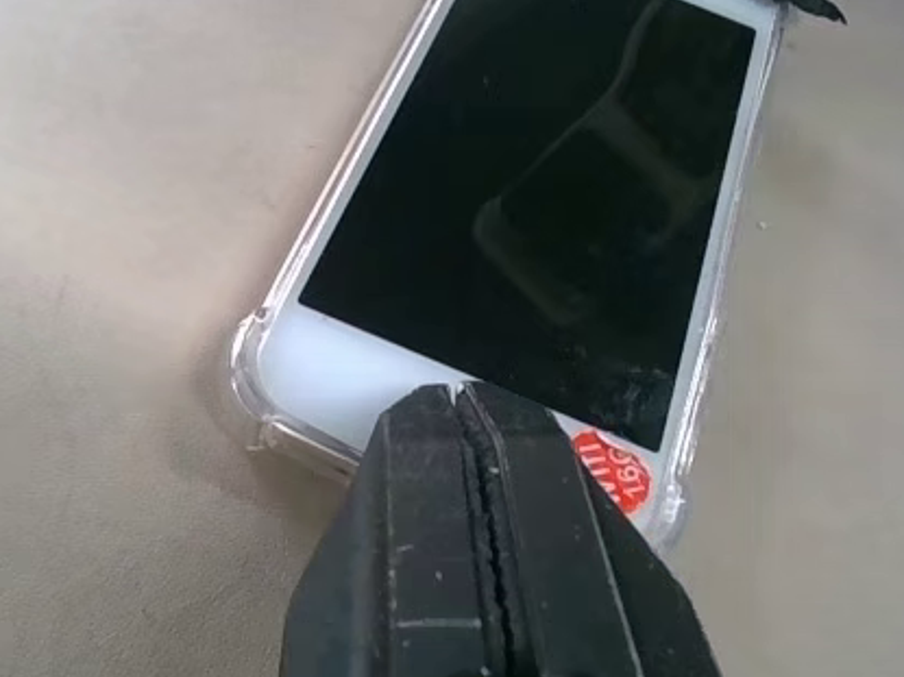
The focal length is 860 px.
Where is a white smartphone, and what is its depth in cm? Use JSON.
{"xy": [517, 231], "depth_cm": 11.6}
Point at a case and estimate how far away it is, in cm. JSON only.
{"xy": [264, 423], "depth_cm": 10.2}
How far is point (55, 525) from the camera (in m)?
0.095
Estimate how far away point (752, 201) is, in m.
0.132
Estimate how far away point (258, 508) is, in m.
0.100
